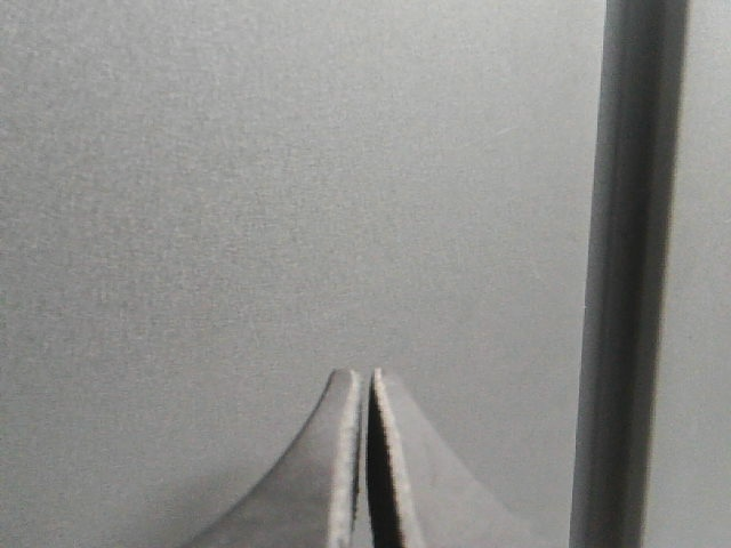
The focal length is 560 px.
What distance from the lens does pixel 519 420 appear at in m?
0.30

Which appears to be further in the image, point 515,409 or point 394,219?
point 515,409

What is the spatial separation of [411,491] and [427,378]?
193 millimetres

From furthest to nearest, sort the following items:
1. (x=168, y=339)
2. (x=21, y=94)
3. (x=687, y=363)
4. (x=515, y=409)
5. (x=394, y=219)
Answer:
(x=687, y=363) → (x=515, y=409) → (x=394, y=219) → (x=168, y=339) → (x=21, y=94)

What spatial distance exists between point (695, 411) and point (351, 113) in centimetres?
29.6

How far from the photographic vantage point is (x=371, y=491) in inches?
3.59

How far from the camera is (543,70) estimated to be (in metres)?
0.28

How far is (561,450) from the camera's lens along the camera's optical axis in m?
0.32

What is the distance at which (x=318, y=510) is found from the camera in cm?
6.6

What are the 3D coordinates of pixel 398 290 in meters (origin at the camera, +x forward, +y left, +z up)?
(0.245, -0.014, -0.017)

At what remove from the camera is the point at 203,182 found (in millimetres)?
200

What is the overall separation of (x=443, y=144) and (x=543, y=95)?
0.07 metres

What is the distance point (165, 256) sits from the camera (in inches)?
7.71

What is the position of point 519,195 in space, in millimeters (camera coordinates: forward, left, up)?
(278, -75, 27)

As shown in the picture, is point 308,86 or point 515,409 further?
point 515,409

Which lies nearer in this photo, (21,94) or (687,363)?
(21,94)

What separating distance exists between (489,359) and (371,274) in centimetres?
8.5

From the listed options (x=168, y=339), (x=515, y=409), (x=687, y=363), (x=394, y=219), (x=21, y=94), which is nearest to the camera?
(x=21, y=94)

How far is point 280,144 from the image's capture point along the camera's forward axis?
212mm

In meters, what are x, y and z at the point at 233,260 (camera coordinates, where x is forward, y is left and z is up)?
(0.208, 0.049, -0.004)

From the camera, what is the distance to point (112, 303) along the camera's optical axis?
190mm

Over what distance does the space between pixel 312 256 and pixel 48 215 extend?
0.299ft

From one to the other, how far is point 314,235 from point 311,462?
5.91 inches
